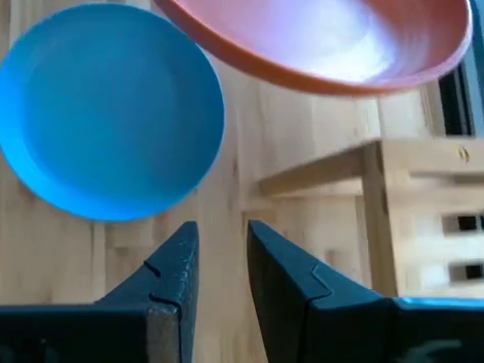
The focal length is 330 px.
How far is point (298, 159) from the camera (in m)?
0.360
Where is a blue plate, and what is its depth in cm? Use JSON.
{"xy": [108, 99], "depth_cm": 31.7}
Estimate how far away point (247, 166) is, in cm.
34.6
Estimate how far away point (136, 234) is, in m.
0.311
